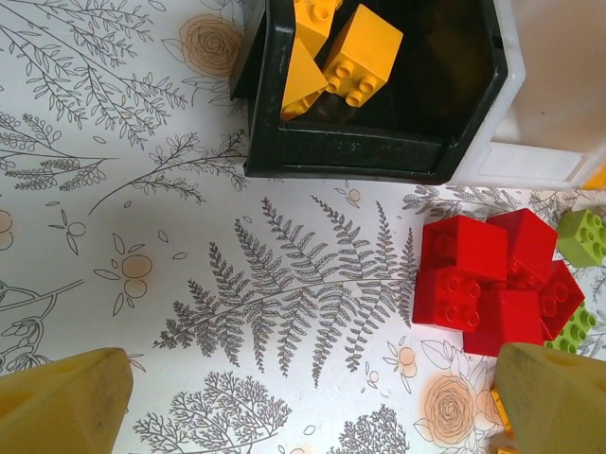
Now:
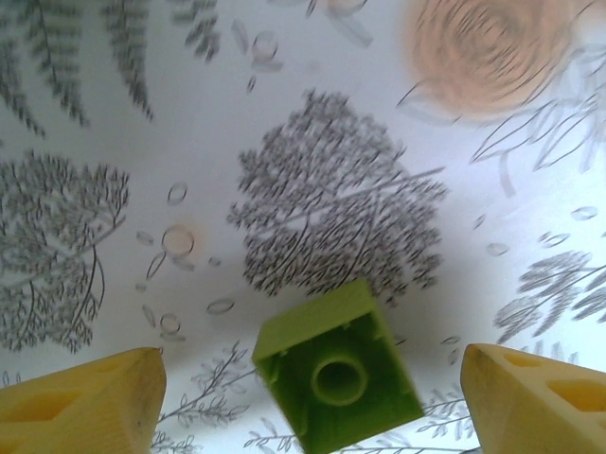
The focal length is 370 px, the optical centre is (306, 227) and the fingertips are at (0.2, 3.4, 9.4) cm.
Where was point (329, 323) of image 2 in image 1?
out of view
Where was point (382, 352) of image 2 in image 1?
out of view
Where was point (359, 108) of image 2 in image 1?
[398, 420]
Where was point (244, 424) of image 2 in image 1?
out of view
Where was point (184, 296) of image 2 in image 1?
out of view
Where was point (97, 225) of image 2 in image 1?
[260, 432]
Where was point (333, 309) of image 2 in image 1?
out of view
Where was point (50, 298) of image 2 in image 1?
out of view
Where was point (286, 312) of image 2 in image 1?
out of view
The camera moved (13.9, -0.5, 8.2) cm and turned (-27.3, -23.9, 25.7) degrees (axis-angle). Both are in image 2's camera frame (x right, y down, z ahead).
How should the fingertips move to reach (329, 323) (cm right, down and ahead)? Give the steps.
Same point in image 1: out of view, so can't triangulate
Depth ≈ 8.6 cm
Right of the camera = (x - centre x) * depth / focal length = (329 - 306) * 8.6 / 370 = 0.5 cm
Down from the camera = (y - centre y) * depth / focal length = (323 - 227) * 8.6 / 370 = 2.2 cm
From the fingertips = (right, down, depth) - fingertips = (0.5, 2.2, 8.6) - (0.2, 3.4, 9.4) = (0.3, -1.2, -0.8) cm
Is that point where the fingertips would close? maybe
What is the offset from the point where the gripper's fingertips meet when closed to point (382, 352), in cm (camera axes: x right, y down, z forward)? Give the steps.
Same point in image 1: out of view, so can't triangulate
Depth ≈ 9.5 cm
Right of the camera = (x - centre x) * depth / focal length = (382 - 306) * 9.5 / 370 = 2.0 cm
Down from the camera = (y - centre y) * depth / focal length = (352 - 227) * 9.5 / 370 = 3.2 cm
From the fingertips = (right, down, depth) - fingertips = (2.0, 3.2, 9.5) - (0.2, 3.4, 9.4) = (1.8, -0.2, 0.1) cm
Is that point where the fingertips would close? yes
